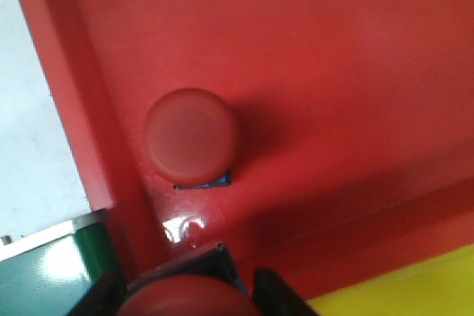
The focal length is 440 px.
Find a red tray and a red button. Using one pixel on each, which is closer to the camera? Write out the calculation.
Red tray: at (345, 76), depth ≈ 23.9 cm
Red button: at (191, 127), depth ≈ 17.0 cm
Depths: 17.0 < 23.9
Closer: red button
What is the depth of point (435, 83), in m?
0.233
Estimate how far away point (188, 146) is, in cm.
16.9
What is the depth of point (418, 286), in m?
0.230
